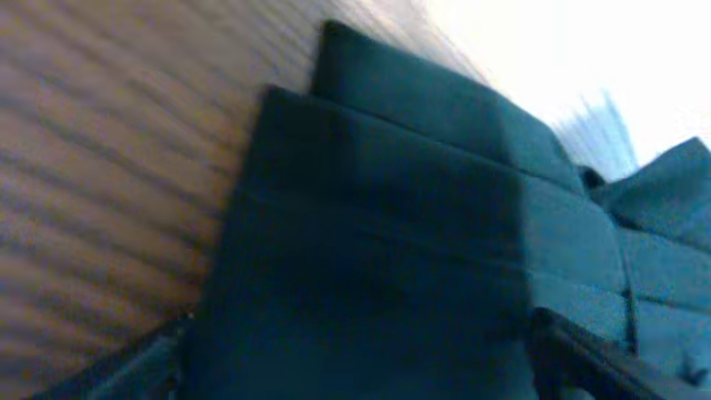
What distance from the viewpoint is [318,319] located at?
9.3cm

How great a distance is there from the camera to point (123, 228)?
90mm

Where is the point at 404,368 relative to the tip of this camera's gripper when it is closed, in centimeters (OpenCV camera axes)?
(1.4, 1.1, 0.2)

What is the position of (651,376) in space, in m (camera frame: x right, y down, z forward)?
(0.050, 0.030, 0.060)

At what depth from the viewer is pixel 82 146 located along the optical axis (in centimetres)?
8.4

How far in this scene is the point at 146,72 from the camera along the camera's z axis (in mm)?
90

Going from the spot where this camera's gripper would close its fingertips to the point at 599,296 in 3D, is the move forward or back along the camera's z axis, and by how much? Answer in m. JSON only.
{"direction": "forward", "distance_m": 0.032}

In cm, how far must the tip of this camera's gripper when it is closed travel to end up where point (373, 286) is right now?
1.2

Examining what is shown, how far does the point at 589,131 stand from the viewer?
8.60 inches

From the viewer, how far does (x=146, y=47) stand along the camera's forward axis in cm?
9.0

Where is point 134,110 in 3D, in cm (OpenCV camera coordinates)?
(-5.6, -2.3, 9.0)

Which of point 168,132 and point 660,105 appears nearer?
point 168,132

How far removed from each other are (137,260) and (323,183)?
52mm

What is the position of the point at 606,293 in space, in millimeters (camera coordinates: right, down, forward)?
(90, 34, 130)

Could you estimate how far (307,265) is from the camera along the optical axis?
9.3 cm

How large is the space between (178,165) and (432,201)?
7.1 cm

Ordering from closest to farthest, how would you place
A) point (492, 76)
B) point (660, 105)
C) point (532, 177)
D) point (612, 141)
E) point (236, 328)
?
point (236, 328) < point (532, 177) < point (492, 76) < point (612, 141) < point (660, 105)

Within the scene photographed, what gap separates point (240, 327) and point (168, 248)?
2.9cm

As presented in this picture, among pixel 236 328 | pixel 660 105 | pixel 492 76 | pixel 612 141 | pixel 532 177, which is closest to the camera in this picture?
pixel 236 328

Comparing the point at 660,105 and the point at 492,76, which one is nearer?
the point at 492,76

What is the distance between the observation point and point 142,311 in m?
0.09

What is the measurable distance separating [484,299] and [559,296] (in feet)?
0.10

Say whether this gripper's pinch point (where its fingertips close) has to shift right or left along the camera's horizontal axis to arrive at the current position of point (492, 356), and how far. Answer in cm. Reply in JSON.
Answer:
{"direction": "right", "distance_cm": 4.0}

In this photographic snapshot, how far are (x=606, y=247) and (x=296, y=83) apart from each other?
0.13 metres

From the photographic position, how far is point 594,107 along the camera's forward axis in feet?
0.72

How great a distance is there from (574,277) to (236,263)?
110 millimetres
